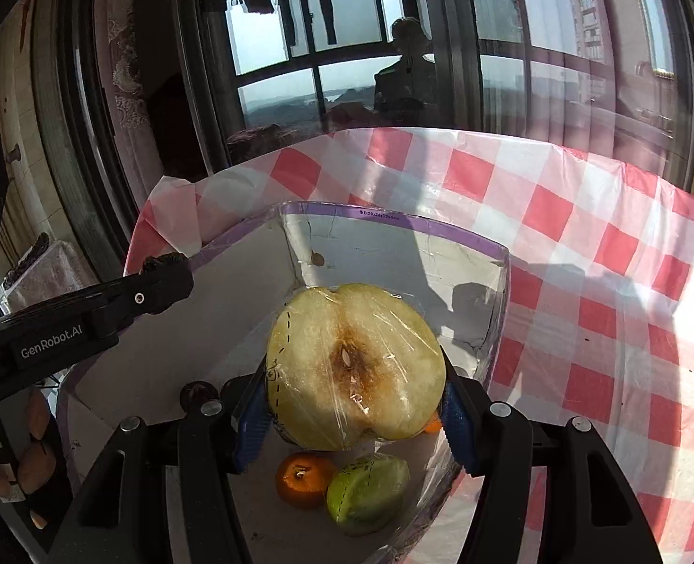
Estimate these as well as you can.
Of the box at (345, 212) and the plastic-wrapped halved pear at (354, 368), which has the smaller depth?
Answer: The plastic-wrapped halved pear.
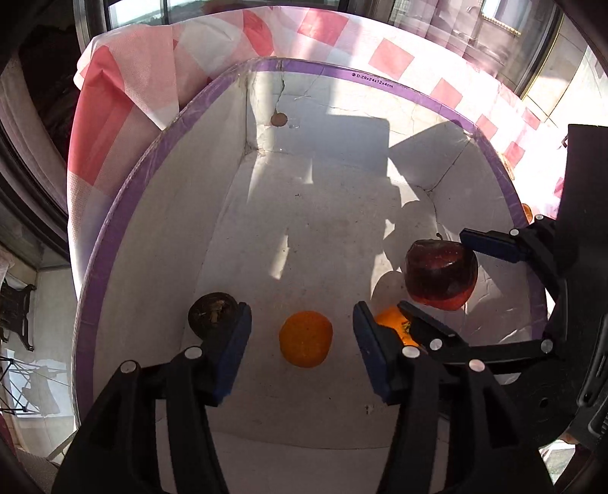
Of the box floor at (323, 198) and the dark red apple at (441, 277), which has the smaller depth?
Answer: The dark red apple.
